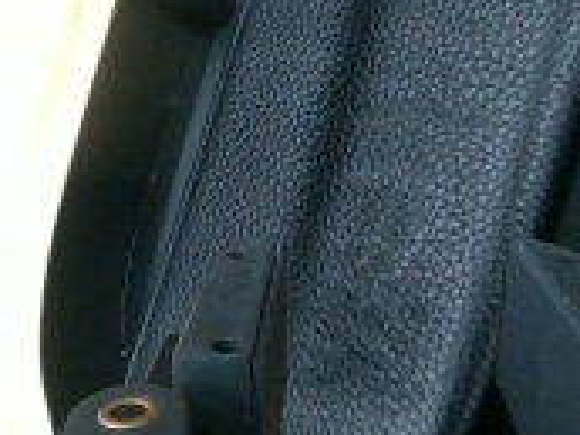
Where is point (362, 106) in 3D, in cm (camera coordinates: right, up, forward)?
(1.7, 2.6, 17.5)

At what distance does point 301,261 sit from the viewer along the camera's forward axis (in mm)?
179

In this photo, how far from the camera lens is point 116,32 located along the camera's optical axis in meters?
0.209

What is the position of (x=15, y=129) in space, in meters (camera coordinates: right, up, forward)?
(-0.105, 0.033, 0.289)

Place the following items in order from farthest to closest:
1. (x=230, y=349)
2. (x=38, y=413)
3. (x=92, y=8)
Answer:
(x=92, y=8)
(x=38, y=413)
(x=230, y=349)

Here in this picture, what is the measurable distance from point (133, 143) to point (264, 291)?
0.466 ft

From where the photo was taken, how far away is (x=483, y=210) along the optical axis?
0.150 meters

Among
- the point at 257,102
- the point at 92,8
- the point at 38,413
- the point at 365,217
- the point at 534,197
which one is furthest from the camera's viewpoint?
the point at 92,8

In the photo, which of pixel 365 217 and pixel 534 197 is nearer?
pixel 534 197

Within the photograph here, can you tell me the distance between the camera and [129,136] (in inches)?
8.66

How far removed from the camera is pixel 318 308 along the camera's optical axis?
6.79 inches

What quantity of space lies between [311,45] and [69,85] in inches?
4.79

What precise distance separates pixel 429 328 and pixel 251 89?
3.72 inches

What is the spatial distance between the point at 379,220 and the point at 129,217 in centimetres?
9.0

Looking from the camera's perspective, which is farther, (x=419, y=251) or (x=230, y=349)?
(x=419, y=251)

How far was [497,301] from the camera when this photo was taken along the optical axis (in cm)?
14.6

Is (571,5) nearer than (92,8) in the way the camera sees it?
Yes

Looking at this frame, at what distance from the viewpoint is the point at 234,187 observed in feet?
0.686

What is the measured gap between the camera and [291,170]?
18.5 centimetres

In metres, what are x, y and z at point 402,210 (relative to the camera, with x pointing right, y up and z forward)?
(0.025, 0.001, 0.162)

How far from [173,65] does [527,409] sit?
0.539 feet

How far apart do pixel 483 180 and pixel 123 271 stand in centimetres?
11.8

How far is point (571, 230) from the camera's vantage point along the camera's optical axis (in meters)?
0.151
